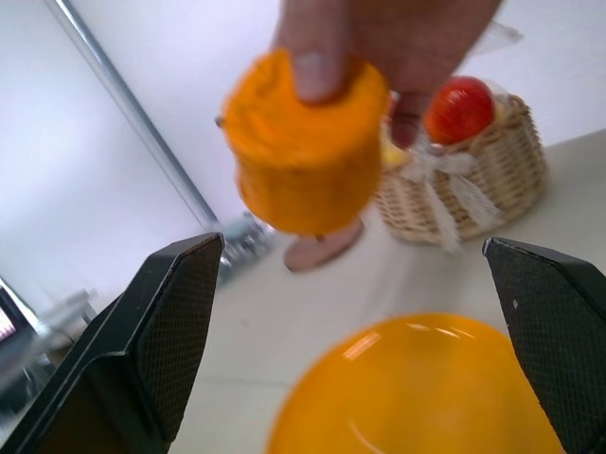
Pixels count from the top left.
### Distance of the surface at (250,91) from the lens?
around 13.3 cm

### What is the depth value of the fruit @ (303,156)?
around 12.0 cm

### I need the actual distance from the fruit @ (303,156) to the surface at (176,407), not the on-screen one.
around 7.9 cm

